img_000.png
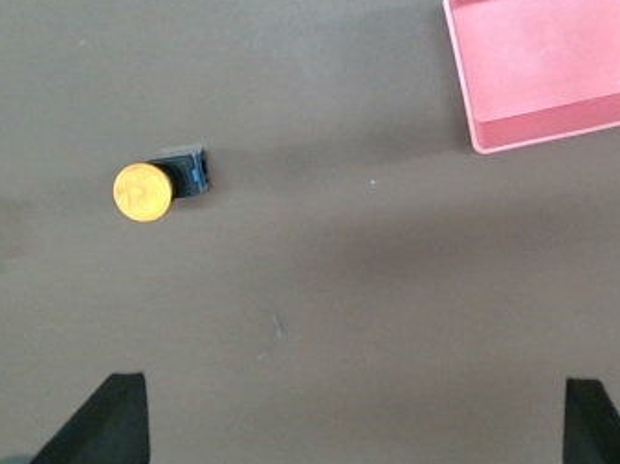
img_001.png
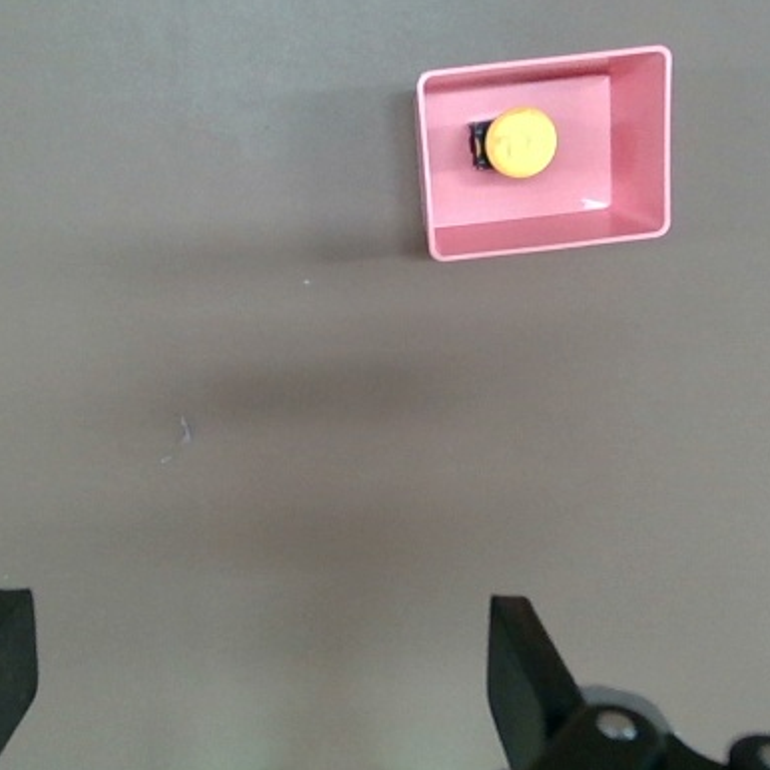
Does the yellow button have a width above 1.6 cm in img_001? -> Yes
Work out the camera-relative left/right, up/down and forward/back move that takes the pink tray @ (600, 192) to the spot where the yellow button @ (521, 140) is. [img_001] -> Left: 7.8 cm, up: 1.2 cm, back: 9.1 cm
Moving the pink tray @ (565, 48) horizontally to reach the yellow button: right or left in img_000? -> Left
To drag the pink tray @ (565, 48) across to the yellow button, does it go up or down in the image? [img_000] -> Down
